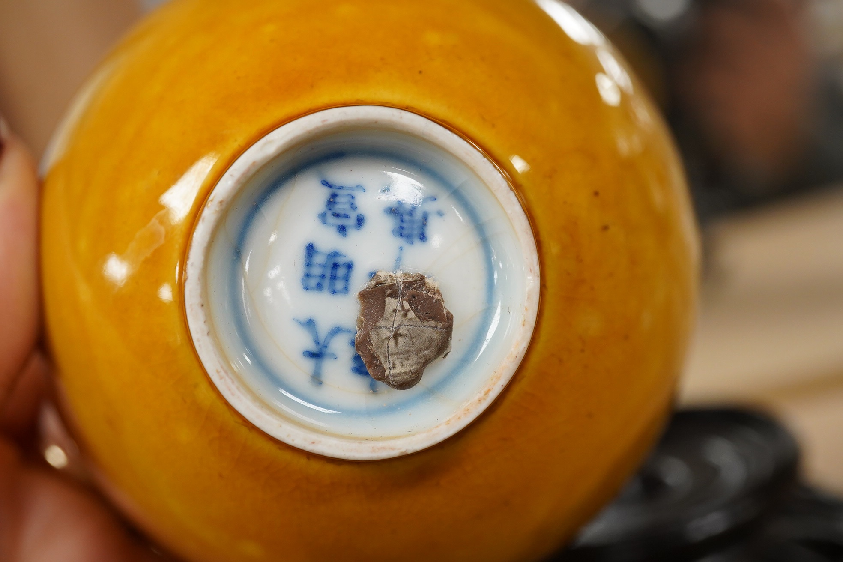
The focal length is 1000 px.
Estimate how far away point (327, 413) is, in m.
0.141
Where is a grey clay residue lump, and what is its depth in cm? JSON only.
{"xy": [401, 328], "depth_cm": 13.7}
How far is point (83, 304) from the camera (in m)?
0.146
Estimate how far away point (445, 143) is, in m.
0.137
